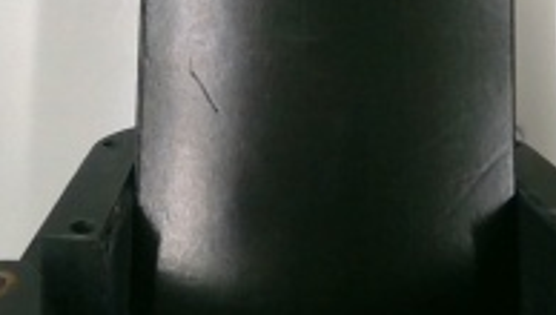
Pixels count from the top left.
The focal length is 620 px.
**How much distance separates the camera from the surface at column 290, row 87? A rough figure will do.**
The range from the camera to the surface at column 290, row 87 is 79mm.

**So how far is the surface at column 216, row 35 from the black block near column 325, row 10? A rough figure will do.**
Between the surface at column 216, row 35 and the black block near column 325, row 10, the distance is 14mm.

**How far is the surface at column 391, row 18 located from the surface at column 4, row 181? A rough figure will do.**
From the surface at column 391, row 18 to the surface at column 4, row 181 it is 101mm.

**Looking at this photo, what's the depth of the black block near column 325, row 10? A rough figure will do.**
The black block near column 325, row 10 is at a depth of 79mm.

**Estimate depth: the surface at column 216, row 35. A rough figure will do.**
The distance from the camera to the surface at column 216, row 35 is 79mm.

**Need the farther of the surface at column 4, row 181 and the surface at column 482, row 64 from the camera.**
Between the surface at column 4, row 181 and the surface at column 482, row 64, the one lying at greater depth is the surface at column 4, row 181.

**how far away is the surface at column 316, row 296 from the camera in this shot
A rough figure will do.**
The surface at column 316, row 296 is at a depth of 79mm.

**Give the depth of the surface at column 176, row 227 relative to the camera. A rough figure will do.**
The distance between the lens and the surface at column 176, row 227 is 80mm.

